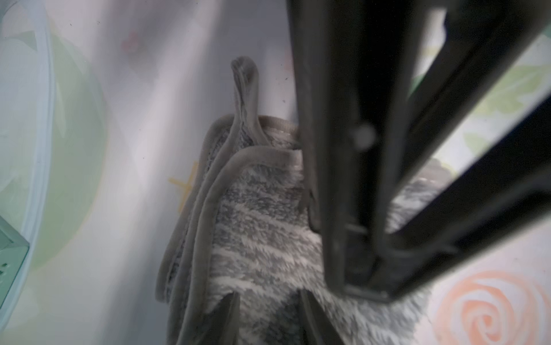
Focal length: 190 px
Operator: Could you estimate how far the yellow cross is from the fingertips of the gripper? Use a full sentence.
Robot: The Euclidean distance from the gripper fingertips to the yellow cross is 0.078 m.
